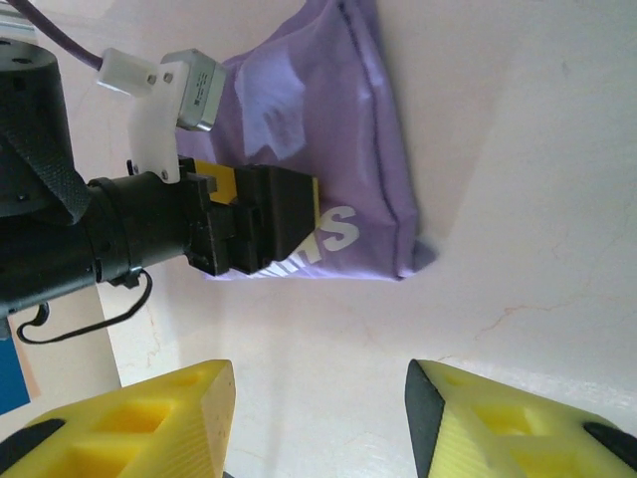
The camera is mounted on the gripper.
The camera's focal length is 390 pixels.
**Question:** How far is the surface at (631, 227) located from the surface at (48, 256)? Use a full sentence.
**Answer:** A straight line from the surface at (631, 227) to the surface at (48, 256) would be 10.9 in long.

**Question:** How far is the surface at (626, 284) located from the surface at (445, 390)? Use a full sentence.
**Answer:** A straight line from the surface at (626, 284) to the surface at (445, 390) would be 6.6 in long.

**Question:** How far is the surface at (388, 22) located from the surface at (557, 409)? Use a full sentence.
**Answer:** A straight line from the surface at (388, 22) to the surface at (557, 409) would be 9.2 in long.

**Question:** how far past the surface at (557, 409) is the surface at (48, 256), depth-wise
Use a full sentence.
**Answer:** The depth of the surface at (48, 256) minus the depth of the surface at (557, 409) comes out to 4.7 in.

